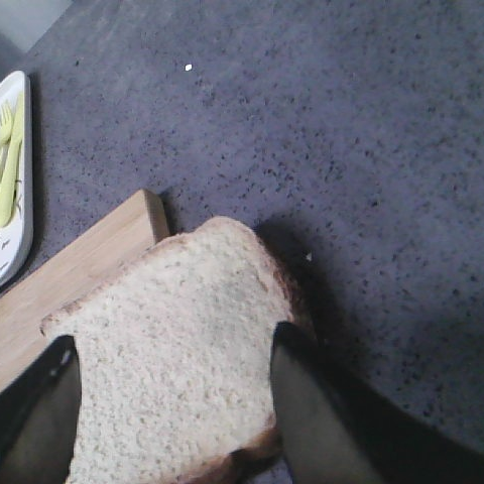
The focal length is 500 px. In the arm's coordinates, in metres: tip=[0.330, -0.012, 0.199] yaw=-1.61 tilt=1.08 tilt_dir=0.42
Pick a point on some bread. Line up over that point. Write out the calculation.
Bread: pixel (173, 335)
Going straight down, the gripper lands at: (357, 423)
Error right in the picture ≈ -0.055 m
Error up in the picture ≈ 0.037 m
Picture right, in the arm's axes = (cos(yaw), sin(yaw)) = (cos(-1.61), sin(-1.61)) = (-0.039, -0.999)
Picture up, in the arm's axes = (-sin(yaw), cos(yaw)) = (0.999, -0.039)
Move = error right × picture right + error up × picture up = -0.055 × (-0.039, -0.999) + 0.037 × (0.999, -0.039) = (0.039, 0.054) m
New position = tip + move = (0.330, -0.012) + (0.039, 0.054) = (0.369, 0.042) m
Distance to move = √(0.039² + 0.054²) = 0.067 m
Lined up before the move (within 0.02 m)? 0.067 ≥ 0.02, so no
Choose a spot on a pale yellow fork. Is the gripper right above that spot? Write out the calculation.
Pale yellow fork: pixel (5, 116)
Going straight down, the gripper lands at: (357, 423)
Error right in the picture ≈ -0.288 m
Error up in the picture ≈ 0.328 m
Picture right, in the arm's axes = (cos(yaw), sin(yaw)) = (cos(-1.61), sin(-1.61)) = (-0.039, -0.999)
Picture up, in the arm's axes = (-sin(yaw), cos(yaw)) = (0.999, -0.039)
Move = error right × picture right + error up × picture up = -0.288 × (-0.039, -0.999) + 0.328 × (0.999, -0.039) = (0.339, 0.275) m
New position = tip + move = (0.330, -0.012) + (0.339, 0.275) = (0.669, 0.263) m
Distance to move = √(0.339² + 0.275²) = 0.437 m
Lined up (within 0.02 m)? 0.437 ≥ 0.02, so no
